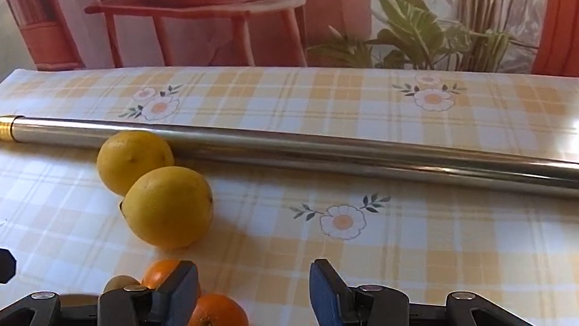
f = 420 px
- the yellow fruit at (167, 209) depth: 26.0 centimeters
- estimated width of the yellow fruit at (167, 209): 5.9 centimeters
